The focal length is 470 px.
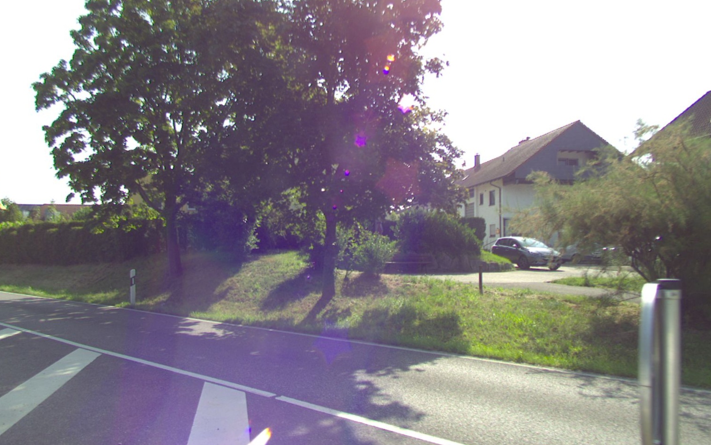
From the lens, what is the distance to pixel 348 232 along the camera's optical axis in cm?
1493

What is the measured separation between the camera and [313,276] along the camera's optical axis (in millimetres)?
14044

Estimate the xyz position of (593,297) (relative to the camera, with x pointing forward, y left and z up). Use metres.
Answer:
(10.35, -5.03, -1.55)

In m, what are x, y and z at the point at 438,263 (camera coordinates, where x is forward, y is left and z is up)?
(19.68, -3.40, -1.65)

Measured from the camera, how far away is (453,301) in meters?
10.7

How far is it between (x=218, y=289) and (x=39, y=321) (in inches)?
202

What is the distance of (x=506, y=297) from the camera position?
10.7 m

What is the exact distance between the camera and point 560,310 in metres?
9.32

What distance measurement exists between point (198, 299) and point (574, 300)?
9847mm

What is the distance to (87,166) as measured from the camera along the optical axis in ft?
48.3

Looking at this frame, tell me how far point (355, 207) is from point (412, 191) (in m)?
1.33

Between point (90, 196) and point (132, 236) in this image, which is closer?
point (90, 196)

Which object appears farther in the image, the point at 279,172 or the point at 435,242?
the point at 435,242

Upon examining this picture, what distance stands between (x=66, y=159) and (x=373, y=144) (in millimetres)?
10418

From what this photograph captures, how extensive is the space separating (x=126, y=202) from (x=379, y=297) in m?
11.6

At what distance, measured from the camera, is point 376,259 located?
14.0 meters

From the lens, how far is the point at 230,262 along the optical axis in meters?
16.4

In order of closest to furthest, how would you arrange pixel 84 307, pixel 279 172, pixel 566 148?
1. pixel 279 172
2. pixel 84 307
3. pixel 566 148

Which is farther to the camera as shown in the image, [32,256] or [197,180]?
[32,256]

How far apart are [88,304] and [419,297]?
1029 cm

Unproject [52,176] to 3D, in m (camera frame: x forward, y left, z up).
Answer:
(15.20, 10.36, 1.53)

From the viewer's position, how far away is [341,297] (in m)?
11.9

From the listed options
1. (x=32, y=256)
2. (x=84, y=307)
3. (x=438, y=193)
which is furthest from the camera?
(x=32, y=256)
